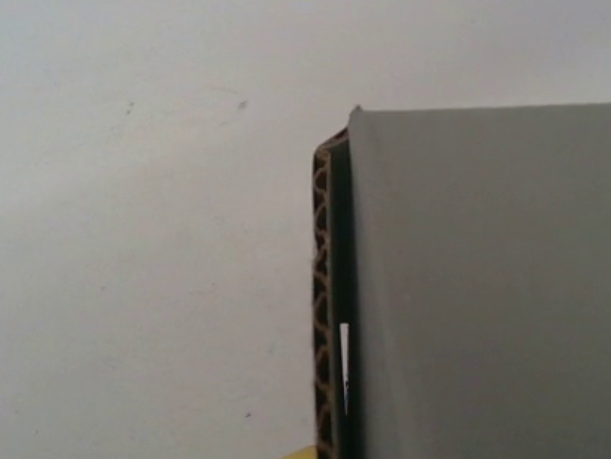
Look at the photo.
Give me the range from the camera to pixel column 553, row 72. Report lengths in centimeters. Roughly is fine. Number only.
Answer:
24
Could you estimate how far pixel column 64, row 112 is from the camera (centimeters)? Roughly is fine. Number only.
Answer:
21
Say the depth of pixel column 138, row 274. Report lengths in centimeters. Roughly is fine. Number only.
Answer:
17
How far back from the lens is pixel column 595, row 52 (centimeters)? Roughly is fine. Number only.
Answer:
25
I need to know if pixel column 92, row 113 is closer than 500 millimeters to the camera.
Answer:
yes
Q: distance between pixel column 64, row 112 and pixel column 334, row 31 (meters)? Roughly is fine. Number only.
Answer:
0.11
